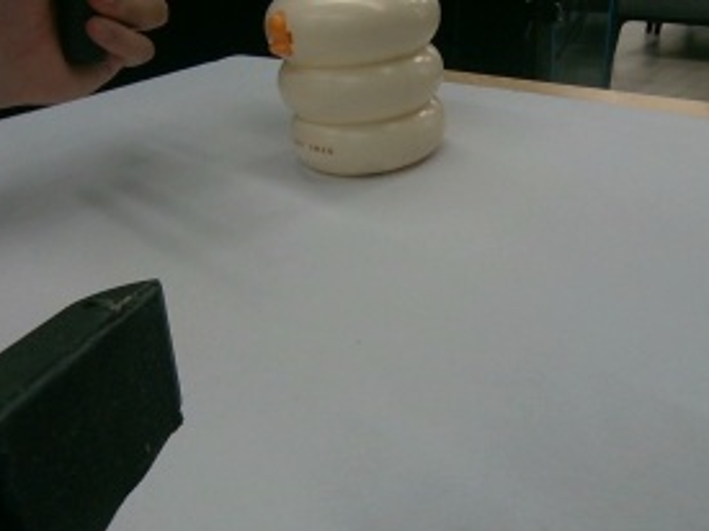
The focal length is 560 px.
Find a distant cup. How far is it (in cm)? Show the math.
Location: (364, 88)
Opposite edges: (279, 87), (439, 87)
Size in pixels = 439 - 279 = 160 px
True size ~ 9.4 cm
Depth = focal length * true size / size in pixels = 560 * 9.4 / 160 = 32.9 cm
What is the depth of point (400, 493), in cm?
16.1
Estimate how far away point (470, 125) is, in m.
0.410
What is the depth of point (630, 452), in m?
0.165
